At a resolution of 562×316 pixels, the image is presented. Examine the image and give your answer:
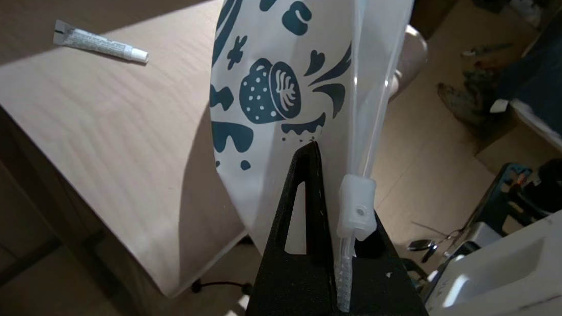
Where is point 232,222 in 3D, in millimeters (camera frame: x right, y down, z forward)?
(-37, 49, 252)

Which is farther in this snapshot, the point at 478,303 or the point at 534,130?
the point at 534,130

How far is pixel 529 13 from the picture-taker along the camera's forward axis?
2.596m

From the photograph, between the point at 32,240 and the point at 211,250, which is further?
the point at 32,240

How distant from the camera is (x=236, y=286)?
3.048ft

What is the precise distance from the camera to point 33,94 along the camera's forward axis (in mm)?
251

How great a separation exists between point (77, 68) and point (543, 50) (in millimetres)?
1479

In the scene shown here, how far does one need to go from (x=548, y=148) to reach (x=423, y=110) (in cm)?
52.9

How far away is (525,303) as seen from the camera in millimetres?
277

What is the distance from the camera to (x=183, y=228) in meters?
0.232

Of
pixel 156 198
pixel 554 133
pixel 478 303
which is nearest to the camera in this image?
pixel 156 198

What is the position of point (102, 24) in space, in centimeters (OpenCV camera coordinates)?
(-16.3, -12.2, 30.7)

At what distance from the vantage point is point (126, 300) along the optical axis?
32.96 inches

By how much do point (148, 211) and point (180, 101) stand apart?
0.102 m

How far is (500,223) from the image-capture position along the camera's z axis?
0.563 metres

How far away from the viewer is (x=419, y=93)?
1663 mm

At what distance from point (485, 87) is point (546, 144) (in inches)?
23.80
